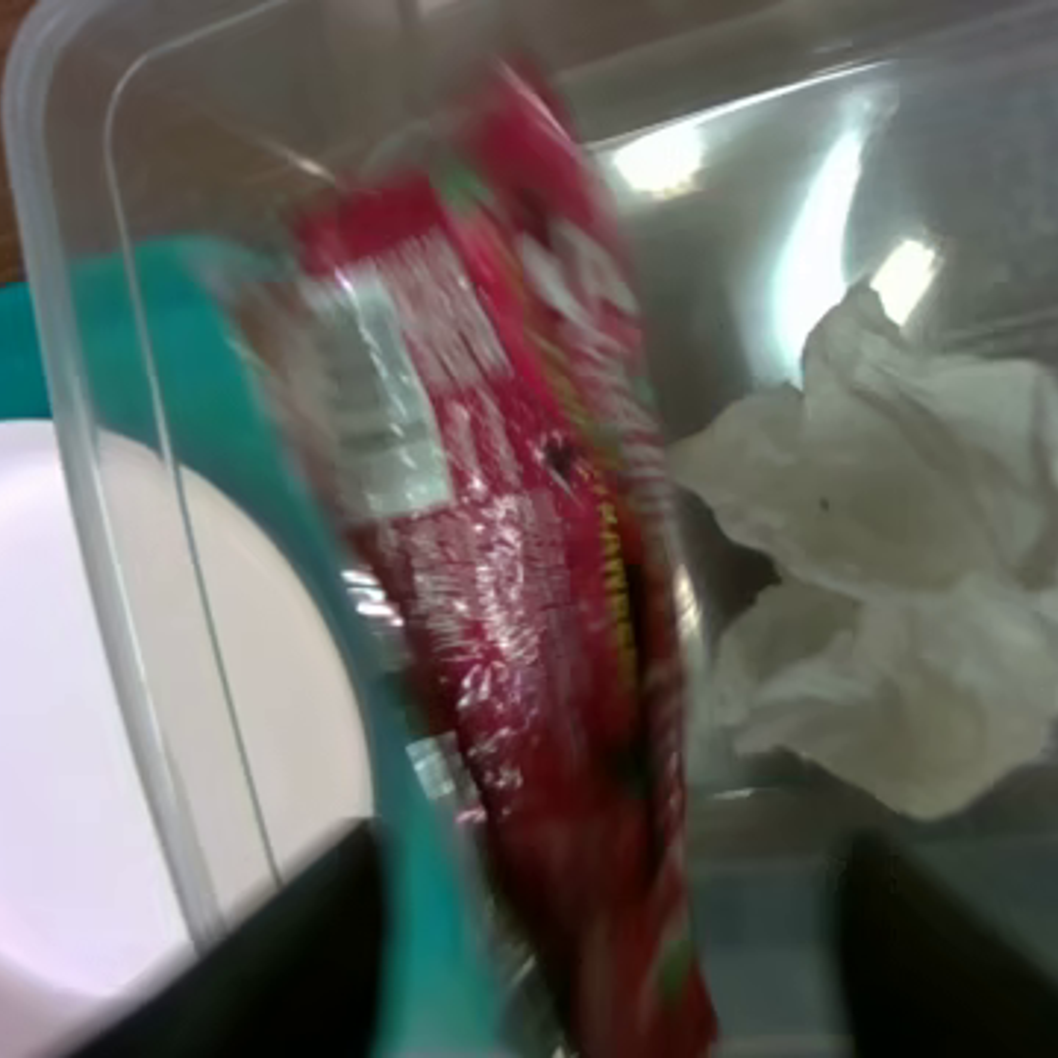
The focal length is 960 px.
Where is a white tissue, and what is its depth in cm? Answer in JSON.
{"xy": [906, 474], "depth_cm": 18.1}
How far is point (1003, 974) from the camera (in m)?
0.064
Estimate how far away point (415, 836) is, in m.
0.255
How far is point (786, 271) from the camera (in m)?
0.216
